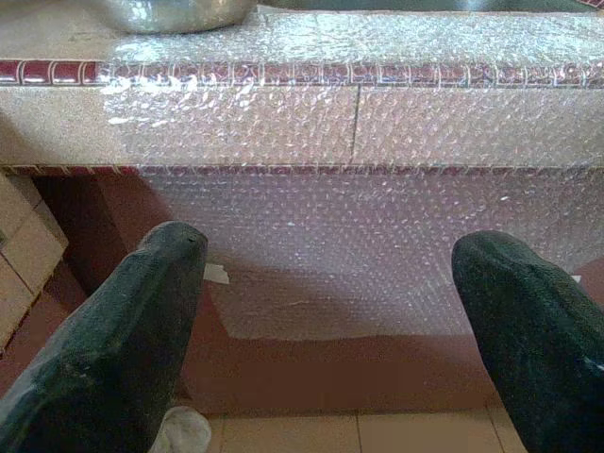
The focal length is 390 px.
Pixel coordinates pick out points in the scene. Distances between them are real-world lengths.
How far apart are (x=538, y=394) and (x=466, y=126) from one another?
231 millimetres

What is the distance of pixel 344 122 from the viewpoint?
0.859 ft

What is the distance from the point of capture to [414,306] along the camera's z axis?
456 millimetres

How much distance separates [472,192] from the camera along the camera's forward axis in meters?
0.308

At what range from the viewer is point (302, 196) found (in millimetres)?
324

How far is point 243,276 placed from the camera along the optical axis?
0.424 meters

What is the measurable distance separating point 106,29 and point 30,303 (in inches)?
9.25

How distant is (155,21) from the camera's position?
27.2cm

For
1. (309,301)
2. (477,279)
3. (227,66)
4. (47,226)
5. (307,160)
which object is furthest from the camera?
(309,301)

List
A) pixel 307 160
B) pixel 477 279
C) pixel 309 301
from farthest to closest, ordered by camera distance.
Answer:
pixel 309 301
pixel 307 160
pixel 477 279

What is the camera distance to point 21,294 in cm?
30.8

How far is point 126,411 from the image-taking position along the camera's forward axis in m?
0.062

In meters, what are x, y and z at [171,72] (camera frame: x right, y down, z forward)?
(-0.087, -0.100, 0.249)

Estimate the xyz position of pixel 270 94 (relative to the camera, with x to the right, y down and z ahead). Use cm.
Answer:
(-2.2, -8.6, 25.1)

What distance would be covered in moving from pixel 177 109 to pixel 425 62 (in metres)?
0.169

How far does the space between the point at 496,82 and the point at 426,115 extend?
1.92 inches

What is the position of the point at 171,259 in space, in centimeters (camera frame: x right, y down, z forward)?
(-2.8, 0.7, 8.0)

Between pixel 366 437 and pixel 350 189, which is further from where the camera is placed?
pixel 366 437

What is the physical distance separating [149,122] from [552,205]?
1.072 ft

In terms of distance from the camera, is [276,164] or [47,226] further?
[47,226]

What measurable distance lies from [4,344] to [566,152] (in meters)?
0.448

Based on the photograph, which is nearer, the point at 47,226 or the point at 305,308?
the point at 47,226

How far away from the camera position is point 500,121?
26.0cm
